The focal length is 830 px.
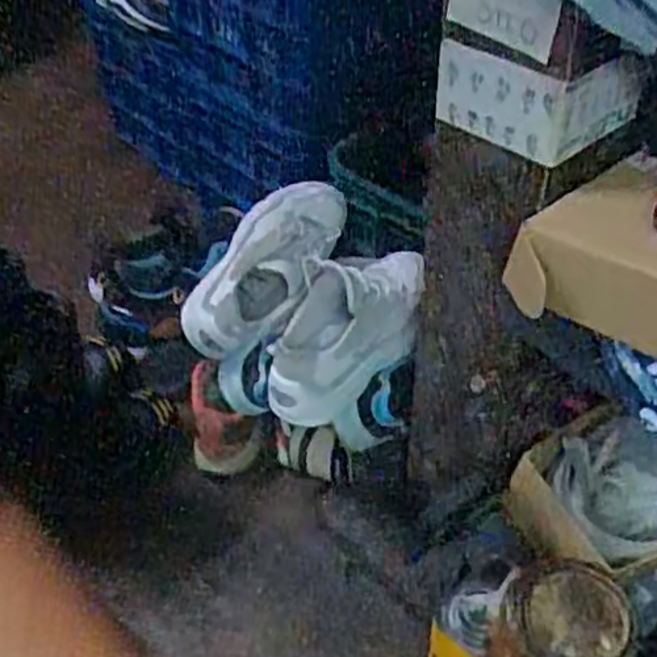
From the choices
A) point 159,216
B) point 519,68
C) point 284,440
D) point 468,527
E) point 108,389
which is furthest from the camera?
point 159,216

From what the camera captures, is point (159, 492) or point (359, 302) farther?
point (159, 492)

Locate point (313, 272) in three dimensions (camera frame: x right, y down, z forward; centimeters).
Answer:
(-1.9, -6.8, 101.3)

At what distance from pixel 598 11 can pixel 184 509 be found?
0.870 m

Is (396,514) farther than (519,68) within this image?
Yes

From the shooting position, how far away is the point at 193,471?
1175 millimetres

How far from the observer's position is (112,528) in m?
1.191

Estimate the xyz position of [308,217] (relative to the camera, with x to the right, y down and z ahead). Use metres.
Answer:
(-0.028, -0.148, 1.108)

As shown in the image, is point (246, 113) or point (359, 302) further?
point (246, 113)

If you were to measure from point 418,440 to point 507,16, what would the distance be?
21.17 inches

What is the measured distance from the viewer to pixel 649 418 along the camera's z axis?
1.957 feet

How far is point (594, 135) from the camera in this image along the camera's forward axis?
65.1cm

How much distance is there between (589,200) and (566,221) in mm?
34

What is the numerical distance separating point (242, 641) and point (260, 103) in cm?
72.6

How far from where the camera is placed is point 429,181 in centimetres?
107.5

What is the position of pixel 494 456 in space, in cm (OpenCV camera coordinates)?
(18.8, 14.6, 93.9)

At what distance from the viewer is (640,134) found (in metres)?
0.652

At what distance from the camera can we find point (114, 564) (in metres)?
1.176

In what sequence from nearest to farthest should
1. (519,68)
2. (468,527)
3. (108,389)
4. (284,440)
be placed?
(519,68) < (468,527) < (284,440) < (108,389)

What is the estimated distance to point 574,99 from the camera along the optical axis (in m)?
0.614

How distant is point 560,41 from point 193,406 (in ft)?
2.525

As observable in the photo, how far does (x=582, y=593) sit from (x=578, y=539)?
20.1cm

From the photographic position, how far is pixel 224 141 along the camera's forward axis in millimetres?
1244
